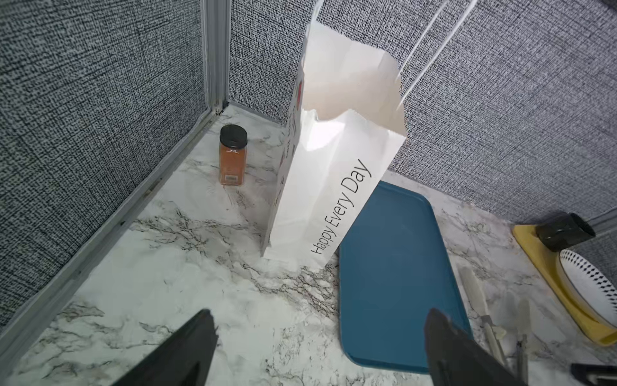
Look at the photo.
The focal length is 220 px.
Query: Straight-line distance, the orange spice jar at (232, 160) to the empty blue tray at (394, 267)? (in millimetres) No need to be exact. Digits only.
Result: 356
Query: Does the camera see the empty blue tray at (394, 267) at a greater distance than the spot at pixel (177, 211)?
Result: Yep.
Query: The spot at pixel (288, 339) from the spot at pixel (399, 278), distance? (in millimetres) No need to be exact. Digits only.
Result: 232
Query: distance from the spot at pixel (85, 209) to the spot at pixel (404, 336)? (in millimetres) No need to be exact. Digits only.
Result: 536
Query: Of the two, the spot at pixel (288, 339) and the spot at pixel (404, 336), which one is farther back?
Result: spot at pixel (404, 336)
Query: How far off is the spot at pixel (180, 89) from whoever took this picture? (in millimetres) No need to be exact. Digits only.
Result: 465
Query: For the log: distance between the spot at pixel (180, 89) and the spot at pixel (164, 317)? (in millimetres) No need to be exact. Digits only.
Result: 418
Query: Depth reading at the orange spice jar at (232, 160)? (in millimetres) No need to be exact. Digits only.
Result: 370
